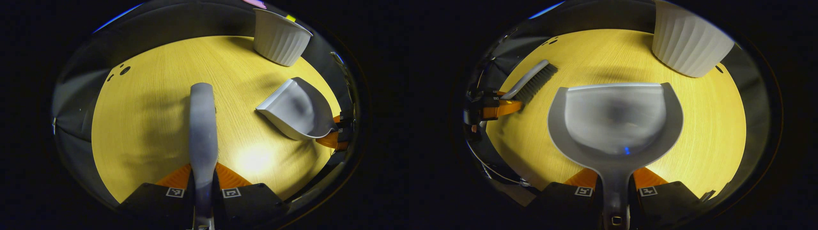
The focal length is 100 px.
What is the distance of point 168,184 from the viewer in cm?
6.5

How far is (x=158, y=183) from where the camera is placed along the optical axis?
0.066 m
